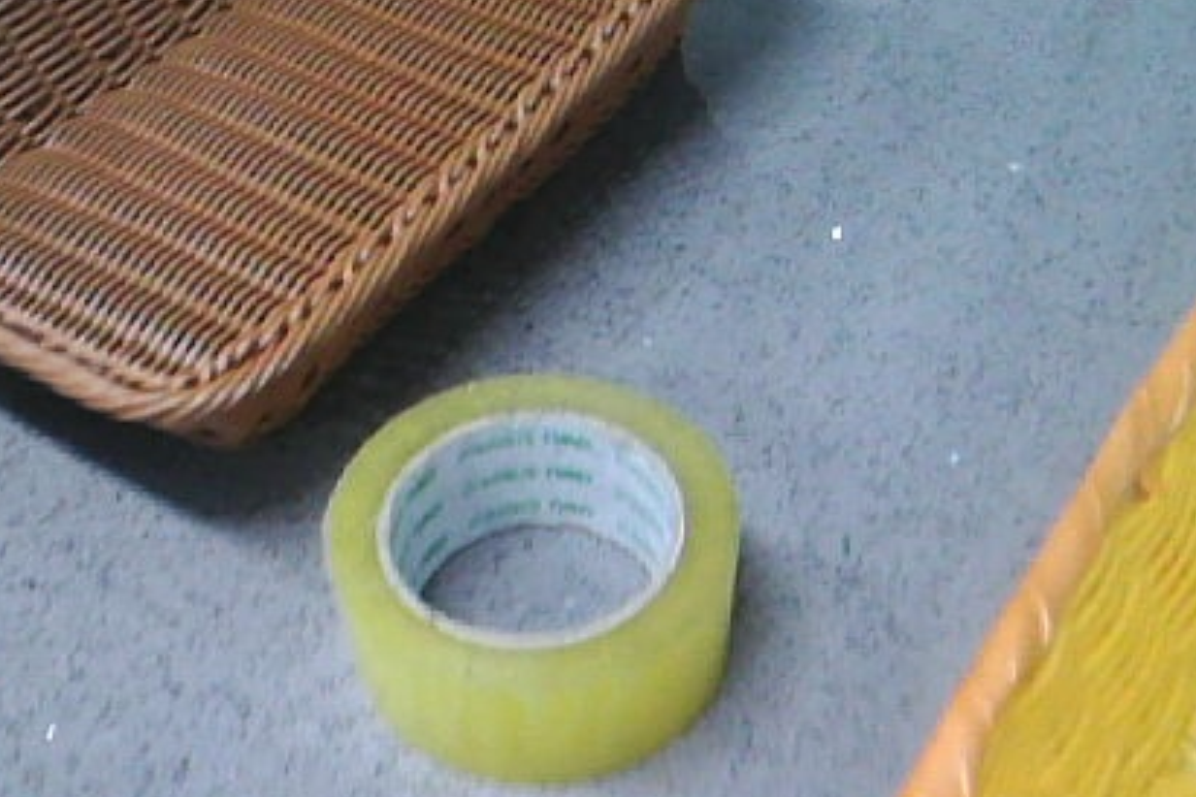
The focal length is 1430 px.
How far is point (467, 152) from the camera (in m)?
0.445
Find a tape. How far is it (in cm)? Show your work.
Pixel: (533, 449)
Opposite edges: (532, 376), (532, 781)
Apparent size = 781 - 376 = 405 px
Actual size ≈ 11.5 cm
Depth = focal length × actual size / apparent size = 1430 × 11.5 / 405 = 40.6 cm
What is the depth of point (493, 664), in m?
0.351
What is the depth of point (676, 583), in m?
0.362
